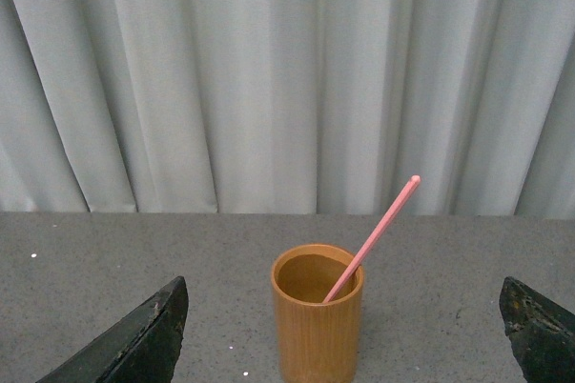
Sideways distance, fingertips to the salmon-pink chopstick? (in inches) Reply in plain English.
That's 3.1 in right.
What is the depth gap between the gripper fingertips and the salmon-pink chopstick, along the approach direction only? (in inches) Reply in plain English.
7.6 in more.
